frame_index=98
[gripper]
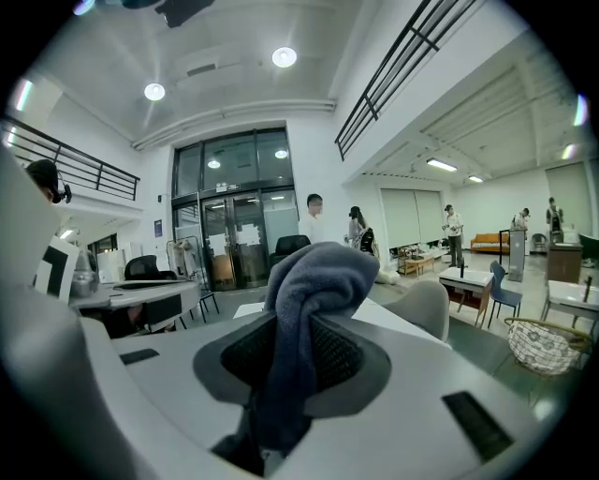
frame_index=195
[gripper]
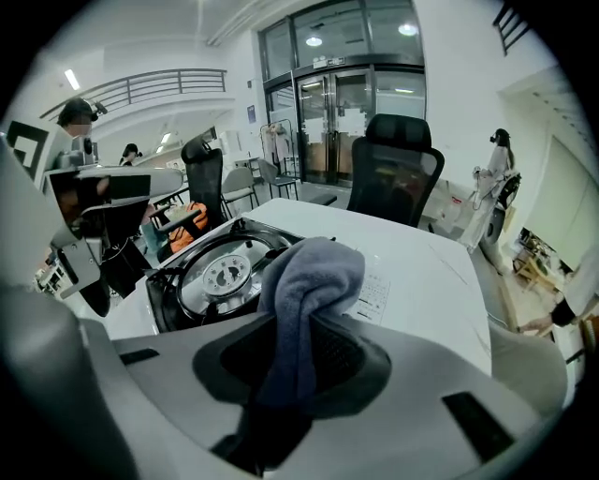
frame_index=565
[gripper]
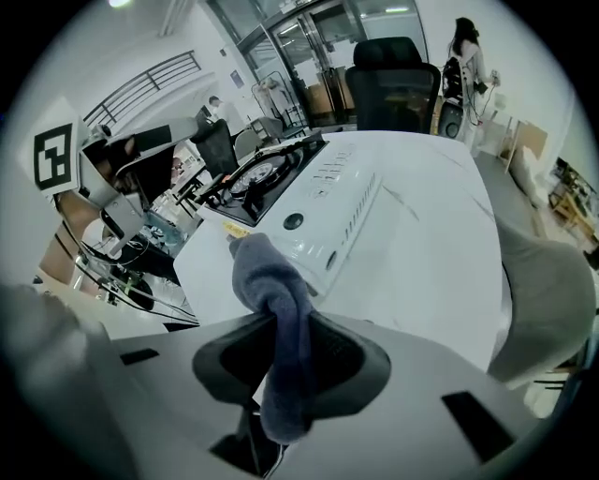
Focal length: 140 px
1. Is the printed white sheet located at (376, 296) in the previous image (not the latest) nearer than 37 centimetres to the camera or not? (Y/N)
Y.
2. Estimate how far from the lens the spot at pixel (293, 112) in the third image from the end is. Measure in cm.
322 centimetres.
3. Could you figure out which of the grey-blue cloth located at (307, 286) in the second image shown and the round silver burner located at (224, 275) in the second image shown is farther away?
The round silver burner.
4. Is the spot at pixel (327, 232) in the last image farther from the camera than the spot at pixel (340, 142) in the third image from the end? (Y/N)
N.
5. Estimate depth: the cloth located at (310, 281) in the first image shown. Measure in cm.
10 centimetres.
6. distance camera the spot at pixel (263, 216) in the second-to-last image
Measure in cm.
47 centimetres.
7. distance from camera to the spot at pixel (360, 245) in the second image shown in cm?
31 centimetres.
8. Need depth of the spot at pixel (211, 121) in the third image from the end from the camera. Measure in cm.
290 centimetres.
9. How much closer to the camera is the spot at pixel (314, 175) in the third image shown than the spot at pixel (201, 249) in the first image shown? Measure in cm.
306 centimetres.
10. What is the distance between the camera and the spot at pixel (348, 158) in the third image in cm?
17 centimetres.
